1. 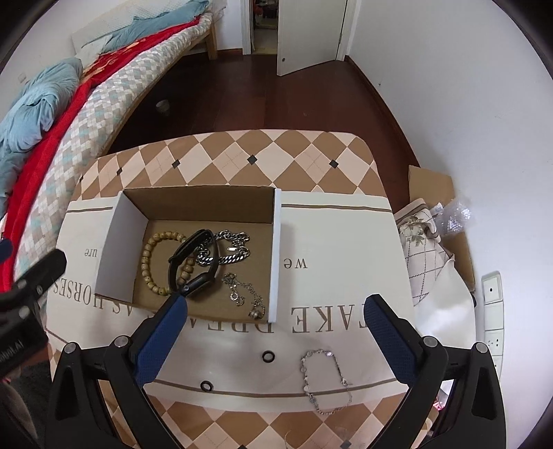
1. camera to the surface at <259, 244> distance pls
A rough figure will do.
25cm
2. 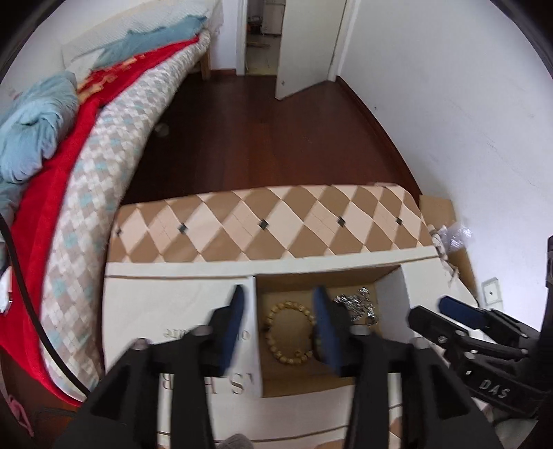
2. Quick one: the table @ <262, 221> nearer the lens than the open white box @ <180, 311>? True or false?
false
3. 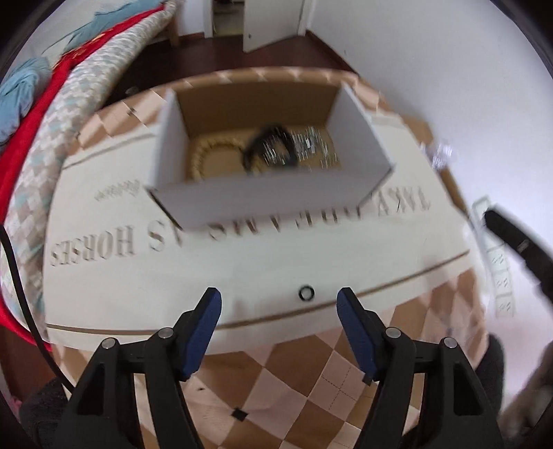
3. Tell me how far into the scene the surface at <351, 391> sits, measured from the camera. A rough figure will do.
15cm
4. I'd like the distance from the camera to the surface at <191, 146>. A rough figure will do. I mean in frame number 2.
100cm
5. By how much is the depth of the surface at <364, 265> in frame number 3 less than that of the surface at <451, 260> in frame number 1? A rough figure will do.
33cm
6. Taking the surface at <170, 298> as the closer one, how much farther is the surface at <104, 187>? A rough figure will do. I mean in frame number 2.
8cm
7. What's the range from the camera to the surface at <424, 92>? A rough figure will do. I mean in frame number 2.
71cm
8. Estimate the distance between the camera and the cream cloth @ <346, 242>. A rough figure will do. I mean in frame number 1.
25cm
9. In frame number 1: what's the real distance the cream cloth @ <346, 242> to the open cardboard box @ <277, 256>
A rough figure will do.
12cm
